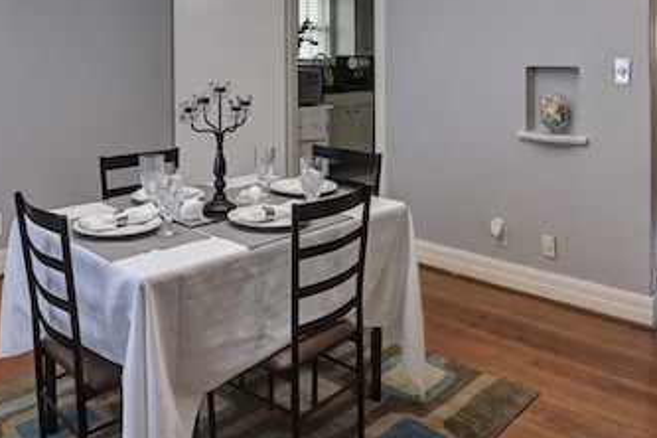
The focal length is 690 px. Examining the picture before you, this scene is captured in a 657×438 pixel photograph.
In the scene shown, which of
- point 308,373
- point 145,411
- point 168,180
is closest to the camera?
point 145,411

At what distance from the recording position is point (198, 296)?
6.51 ft

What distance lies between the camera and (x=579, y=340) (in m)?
3.47

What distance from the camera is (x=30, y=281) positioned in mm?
2026

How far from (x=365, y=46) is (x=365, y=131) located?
3.87 feet

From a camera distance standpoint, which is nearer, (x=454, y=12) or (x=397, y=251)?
(x=397, y=251)

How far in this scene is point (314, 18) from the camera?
8.10m

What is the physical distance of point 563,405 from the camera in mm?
2829

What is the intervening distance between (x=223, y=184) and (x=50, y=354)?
2.89ft

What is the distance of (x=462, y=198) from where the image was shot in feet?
14.1

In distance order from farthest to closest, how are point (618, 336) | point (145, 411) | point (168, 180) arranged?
point (618, 336) > point (168, 180) > point (145, 411)

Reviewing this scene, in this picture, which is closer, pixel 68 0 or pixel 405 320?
pixel 405 320

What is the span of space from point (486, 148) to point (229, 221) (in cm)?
220

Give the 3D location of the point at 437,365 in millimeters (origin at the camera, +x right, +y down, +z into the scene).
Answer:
(461, 635, 3103)

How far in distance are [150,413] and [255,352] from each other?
17.1 inches

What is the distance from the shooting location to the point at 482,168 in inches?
165

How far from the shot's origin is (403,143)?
4.49 metres

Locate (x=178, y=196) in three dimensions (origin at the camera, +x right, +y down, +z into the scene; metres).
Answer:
(-0.53, -0.08, 2.42)

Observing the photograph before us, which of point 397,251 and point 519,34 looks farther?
point 519,34

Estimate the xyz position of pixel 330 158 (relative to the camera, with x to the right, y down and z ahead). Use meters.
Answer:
(0.00, -0.27, 3.15)

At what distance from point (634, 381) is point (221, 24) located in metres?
3.29

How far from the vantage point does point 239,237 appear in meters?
2.22

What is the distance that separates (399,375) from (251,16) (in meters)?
2.83
